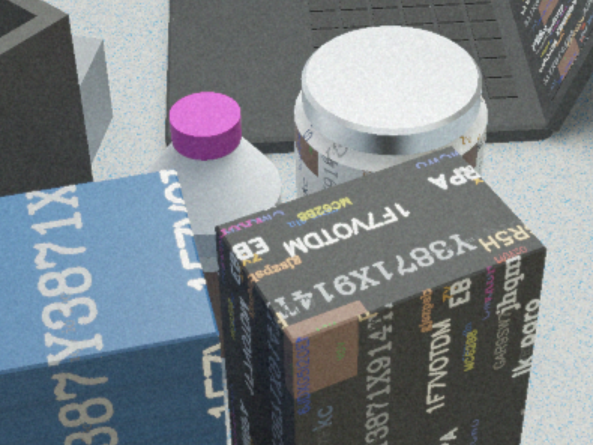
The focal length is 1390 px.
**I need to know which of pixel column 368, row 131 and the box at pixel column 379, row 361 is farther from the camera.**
Pixel column 368, row 131.

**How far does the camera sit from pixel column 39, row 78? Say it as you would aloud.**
Fifty-eight centimetres.

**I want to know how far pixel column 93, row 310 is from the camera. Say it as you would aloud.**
Thirty-nine centimetres.

